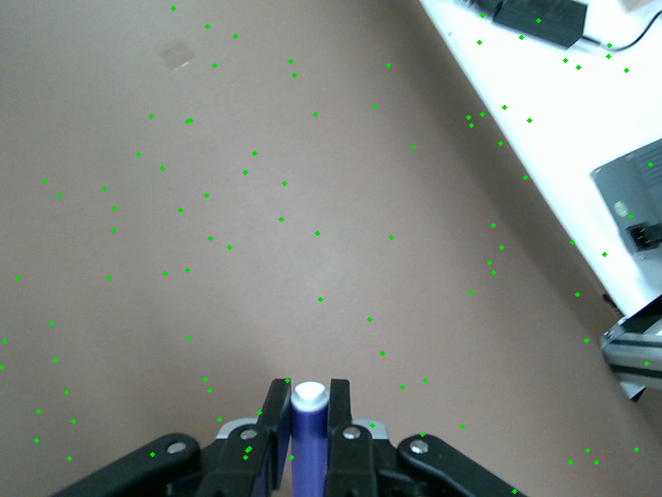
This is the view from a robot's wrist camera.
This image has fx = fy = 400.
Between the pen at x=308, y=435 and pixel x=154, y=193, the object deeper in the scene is pixel x=154, y=193.
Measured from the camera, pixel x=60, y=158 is 38 cm away.
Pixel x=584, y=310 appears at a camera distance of 43 cm.
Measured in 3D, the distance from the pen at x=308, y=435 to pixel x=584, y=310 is 40 cm.
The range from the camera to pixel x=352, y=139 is 43 cm.
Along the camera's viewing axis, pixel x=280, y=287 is 39 cm out.
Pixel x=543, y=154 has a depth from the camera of 46 cm.
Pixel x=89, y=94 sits 40 cm from the camera.
